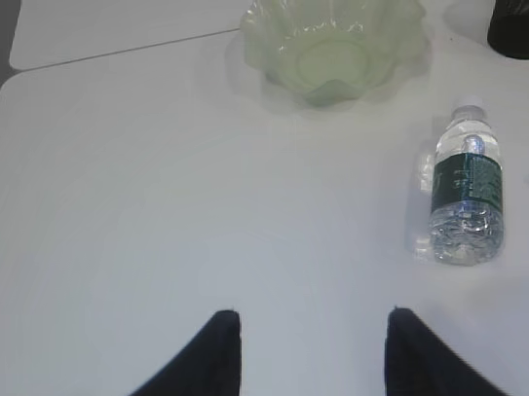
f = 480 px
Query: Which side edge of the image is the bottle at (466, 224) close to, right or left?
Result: right
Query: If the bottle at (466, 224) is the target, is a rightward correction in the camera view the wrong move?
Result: no
